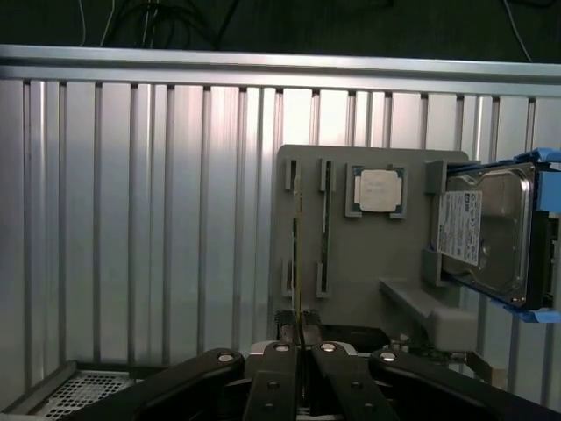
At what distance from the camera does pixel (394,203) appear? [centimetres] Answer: 36.2cm
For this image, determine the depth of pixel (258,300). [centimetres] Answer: 38.7cm
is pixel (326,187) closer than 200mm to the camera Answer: No
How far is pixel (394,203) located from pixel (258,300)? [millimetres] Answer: 182mm
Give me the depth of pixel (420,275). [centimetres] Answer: 37.7cm
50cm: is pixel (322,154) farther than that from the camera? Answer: No
